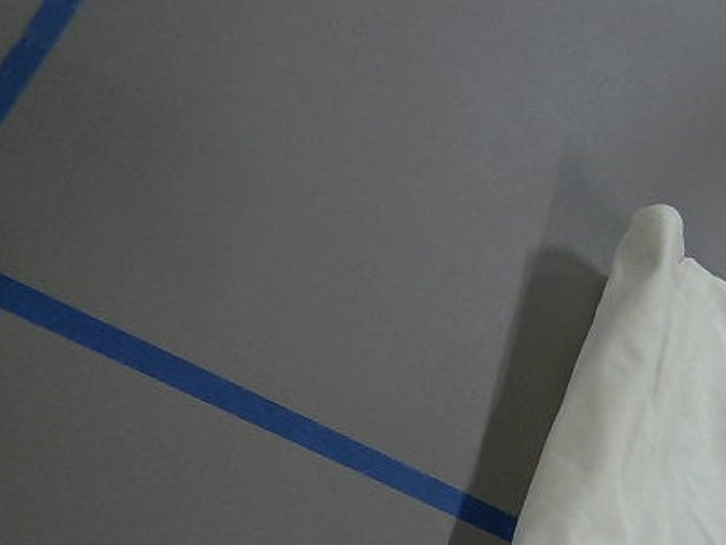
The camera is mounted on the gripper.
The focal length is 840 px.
* **point 514,487 / point 304,177 distance (mm):** 147
* **point 304,177 distance to camera (mm):** 324
* **farther-by point 360,140 vs point 8,155 (mm):** 49
* **camera-to-point 525,277 distance (mm):** 354
* **camera-to-point 425,275 distance (mm):** 335
* **direct distance point 396,476–point 525,277 (mm):** 102
* **distance camera to point 396,476 (mm):** 311
